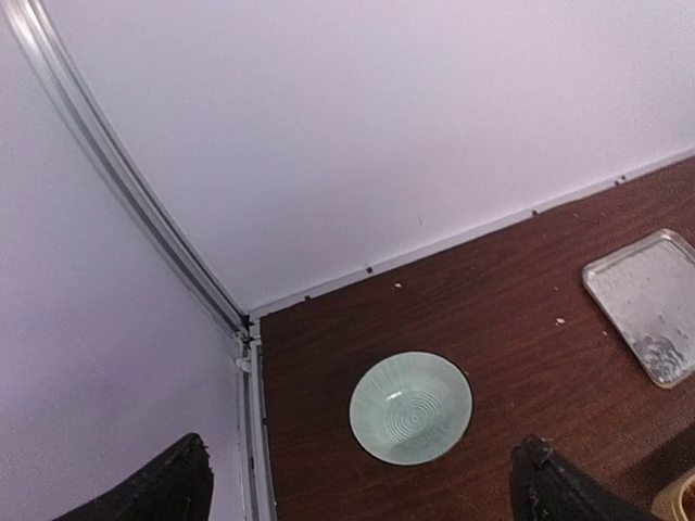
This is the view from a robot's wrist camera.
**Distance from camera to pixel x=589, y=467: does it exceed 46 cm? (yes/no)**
No

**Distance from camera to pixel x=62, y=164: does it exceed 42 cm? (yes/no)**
No

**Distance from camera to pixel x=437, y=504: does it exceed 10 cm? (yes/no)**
Yes

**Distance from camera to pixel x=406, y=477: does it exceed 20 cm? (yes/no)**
Yes

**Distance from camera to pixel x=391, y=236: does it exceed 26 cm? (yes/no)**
Yes

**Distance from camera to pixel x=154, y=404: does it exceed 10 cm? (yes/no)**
Yes

